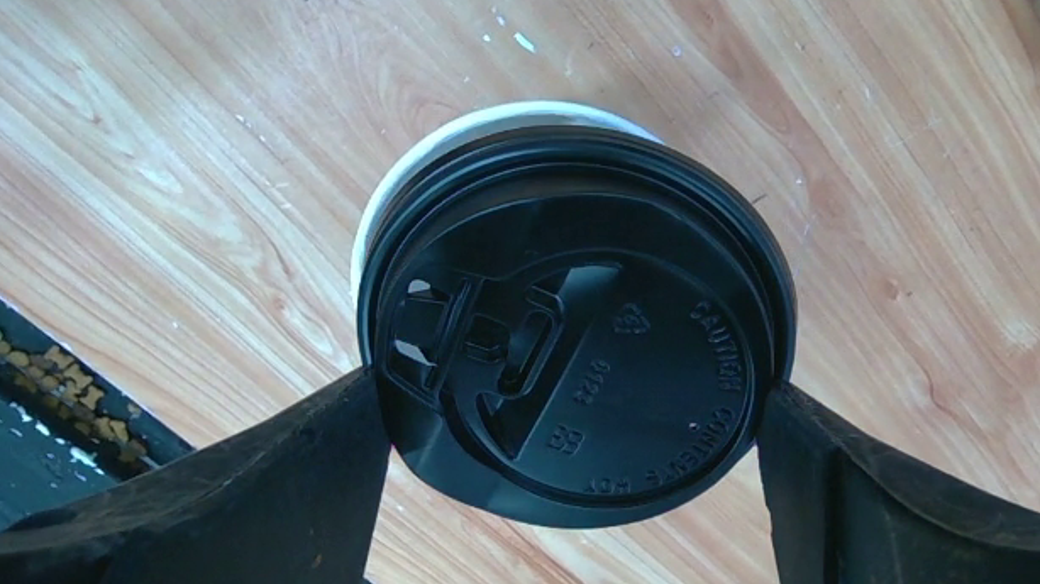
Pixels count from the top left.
teleop here, will the black lid near 576,290 fit between the pads at 3.5 centimetres open?
Answer:
No
Compute the depth of the black lid near 576,290 in camera coordinates. A rough figure will do. Don't use digits.
Answer:
Thirteen centimetres
